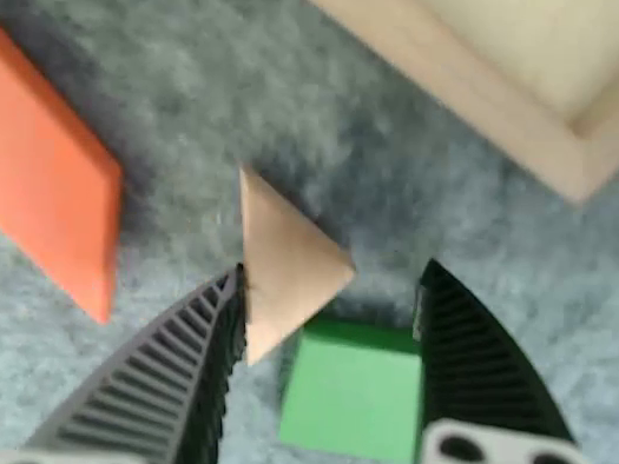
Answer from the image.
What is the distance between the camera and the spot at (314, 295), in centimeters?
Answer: about 12.3 cm
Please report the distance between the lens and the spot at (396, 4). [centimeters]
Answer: about 10.1 cm
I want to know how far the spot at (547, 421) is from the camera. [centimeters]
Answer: about 8.4 cm
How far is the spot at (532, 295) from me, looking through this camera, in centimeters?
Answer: about 13.5 cm
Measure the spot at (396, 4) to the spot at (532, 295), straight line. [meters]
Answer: about 0.078 m
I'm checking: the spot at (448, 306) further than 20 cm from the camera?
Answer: no
